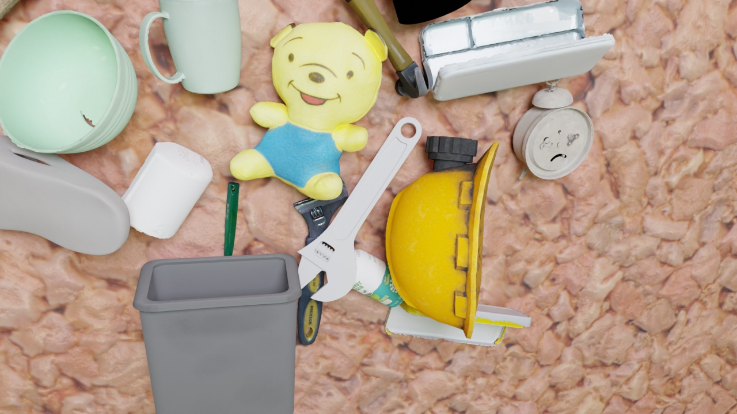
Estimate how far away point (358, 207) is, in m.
0.69
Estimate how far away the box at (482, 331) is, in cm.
81.6
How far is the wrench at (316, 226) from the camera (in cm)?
74.3
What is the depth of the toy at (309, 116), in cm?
63.4
